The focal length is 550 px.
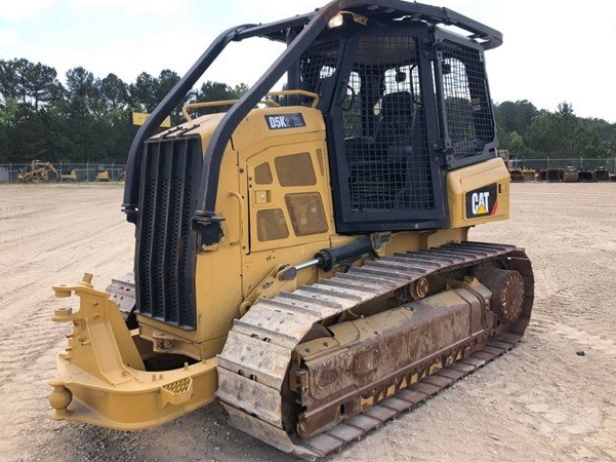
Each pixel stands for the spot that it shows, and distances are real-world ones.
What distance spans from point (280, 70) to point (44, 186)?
41.7 m

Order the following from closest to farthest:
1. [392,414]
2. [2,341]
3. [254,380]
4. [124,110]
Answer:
[254,380], [392,414], [2,341], [124,110]

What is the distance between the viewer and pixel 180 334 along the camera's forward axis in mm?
4022

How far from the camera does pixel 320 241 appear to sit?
4.44 meters

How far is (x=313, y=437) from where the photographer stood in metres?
3.68

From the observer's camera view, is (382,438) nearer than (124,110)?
Yes

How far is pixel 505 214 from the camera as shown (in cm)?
579

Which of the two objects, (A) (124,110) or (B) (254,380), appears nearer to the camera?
(B) (254,380)

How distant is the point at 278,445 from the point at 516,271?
359cm

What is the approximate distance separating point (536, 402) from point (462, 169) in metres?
2.12

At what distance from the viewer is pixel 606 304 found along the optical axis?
7.28 m

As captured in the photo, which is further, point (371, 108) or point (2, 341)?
point (2, 341)

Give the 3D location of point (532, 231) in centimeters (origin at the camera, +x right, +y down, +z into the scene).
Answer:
(581, 1, 1408)

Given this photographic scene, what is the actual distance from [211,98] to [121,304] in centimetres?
6568

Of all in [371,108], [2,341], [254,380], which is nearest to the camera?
[254,380]

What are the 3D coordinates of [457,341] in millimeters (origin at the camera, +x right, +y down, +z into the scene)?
(1378, 1015, 5024)

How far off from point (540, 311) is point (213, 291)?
489 cm

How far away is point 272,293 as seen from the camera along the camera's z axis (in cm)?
405

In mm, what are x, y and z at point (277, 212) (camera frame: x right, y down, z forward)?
(-233, -144, 4159)

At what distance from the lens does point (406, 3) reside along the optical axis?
14.3 feet

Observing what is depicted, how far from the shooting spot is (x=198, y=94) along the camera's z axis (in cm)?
6989

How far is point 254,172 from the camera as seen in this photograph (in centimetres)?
403

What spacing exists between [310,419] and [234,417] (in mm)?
499
